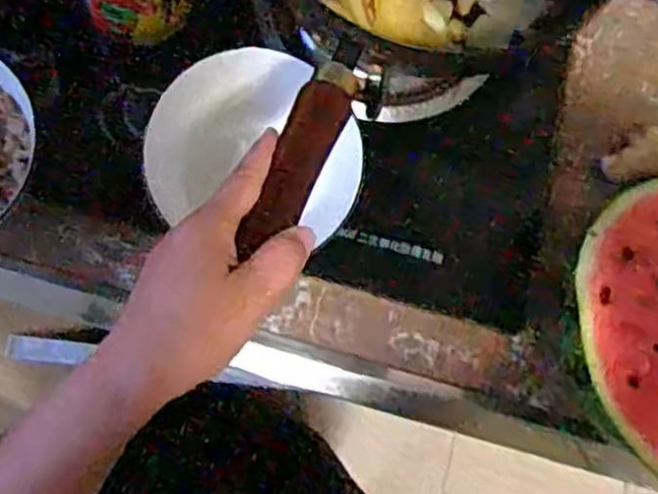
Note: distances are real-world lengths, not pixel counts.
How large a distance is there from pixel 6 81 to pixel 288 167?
0.255 m

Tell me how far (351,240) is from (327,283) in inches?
1.53

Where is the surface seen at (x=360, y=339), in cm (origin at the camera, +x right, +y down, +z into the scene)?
(2.0, 6.7, 58.0)

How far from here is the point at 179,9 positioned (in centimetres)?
52.2

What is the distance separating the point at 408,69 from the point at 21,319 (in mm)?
386

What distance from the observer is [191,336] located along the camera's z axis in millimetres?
332

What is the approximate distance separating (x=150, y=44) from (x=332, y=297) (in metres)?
0.237

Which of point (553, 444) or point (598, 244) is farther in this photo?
point (553, 444)

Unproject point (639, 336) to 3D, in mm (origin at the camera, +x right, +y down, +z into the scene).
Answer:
(197, 53, 519)

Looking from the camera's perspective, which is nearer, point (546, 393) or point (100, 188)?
point (100, 188)

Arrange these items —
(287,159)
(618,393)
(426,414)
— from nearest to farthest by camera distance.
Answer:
1. (287,159)
2. (618,393)
3. (426,414)

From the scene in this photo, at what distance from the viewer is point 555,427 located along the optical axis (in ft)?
1.993

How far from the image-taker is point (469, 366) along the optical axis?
60.2 centimetres

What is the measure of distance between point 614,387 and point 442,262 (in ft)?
0.480

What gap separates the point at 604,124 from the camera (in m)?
0.628

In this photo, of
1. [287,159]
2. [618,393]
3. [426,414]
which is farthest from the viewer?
[426,414]

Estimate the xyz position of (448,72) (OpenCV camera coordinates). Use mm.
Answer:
(90, -136, 567)

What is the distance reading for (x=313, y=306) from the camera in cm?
57.7

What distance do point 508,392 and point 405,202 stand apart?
0.533 feet

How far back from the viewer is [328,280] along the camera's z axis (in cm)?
57.7

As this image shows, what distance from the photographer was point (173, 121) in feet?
1.613

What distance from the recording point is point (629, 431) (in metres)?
0.500
